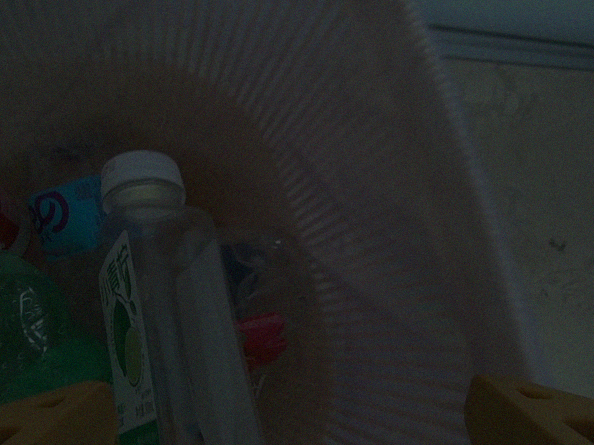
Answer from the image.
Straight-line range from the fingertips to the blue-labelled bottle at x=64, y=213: 176 mm.
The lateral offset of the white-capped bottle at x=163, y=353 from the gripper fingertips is 47 mm left.
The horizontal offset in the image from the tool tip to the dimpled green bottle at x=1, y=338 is 104 mm left.
